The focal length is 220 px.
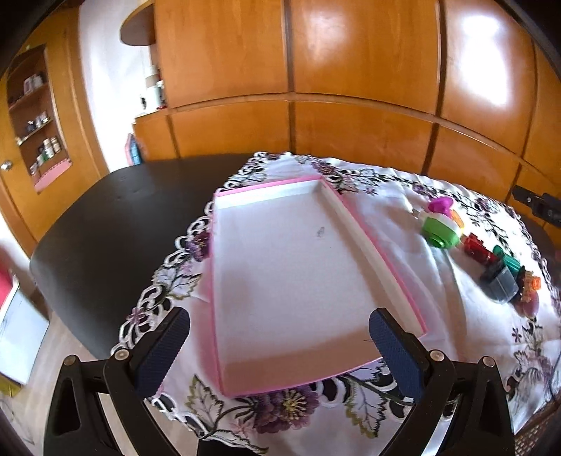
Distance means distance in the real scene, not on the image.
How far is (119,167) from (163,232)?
1.589 meters

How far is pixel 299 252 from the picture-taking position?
27.1 centimetres

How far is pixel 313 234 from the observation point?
29.5cm

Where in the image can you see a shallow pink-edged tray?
(368,242)

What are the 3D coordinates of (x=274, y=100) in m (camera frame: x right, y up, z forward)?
(-0.013, 0.368, 0.457)

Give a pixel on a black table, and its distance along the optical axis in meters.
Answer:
[105, 232], 0.355 meters

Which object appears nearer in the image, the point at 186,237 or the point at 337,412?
the point at 337,412

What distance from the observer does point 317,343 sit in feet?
0.616

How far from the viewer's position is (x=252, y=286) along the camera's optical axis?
0.239 m

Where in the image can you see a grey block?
(499, 282)

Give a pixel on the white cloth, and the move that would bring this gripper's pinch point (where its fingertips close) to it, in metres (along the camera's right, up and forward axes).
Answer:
(413, 281), offset (0.170, -0.010, 0.100)

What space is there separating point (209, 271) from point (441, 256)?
0.333 meters

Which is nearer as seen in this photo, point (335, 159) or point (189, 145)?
point (335, 159)

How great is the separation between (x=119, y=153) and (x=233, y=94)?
4.535ft

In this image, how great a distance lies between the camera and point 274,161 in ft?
1.571

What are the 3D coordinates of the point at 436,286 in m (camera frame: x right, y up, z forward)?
(0.205, -0.053, 0.222)

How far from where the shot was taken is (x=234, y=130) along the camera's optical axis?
53.6cm

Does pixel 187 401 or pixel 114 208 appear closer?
pixel 187 401

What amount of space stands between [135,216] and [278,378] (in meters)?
0.412

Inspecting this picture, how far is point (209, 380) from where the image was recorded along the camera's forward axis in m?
0.166

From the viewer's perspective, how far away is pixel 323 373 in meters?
0.166
